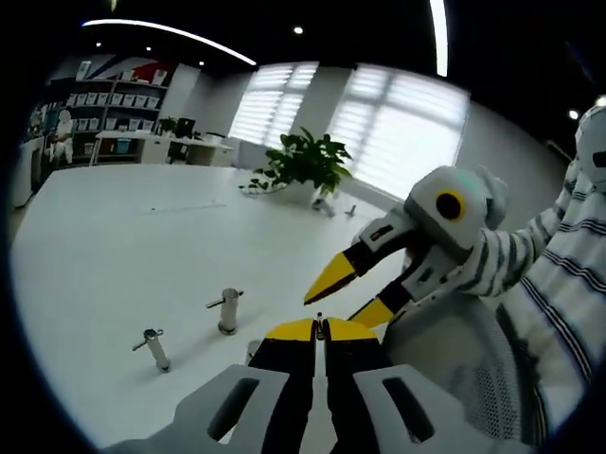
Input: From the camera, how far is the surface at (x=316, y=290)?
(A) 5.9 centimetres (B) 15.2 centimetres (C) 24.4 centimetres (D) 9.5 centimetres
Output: (B)
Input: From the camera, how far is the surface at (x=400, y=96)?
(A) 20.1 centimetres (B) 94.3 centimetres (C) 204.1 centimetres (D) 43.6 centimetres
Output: (C)
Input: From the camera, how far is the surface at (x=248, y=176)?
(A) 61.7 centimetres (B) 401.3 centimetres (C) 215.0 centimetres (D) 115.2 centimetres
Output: (D)
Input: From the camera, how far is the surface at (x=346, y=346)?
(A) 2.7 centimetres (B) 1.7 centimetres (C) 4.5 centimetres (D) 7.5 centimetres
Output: (D)
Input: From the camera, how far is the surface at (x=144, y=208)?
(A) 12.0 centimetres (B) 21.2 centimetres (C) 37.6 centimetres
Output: (C)
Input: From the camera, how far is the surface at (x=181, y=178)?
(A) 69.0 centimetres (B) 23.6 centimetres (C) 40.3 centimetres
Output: (A)
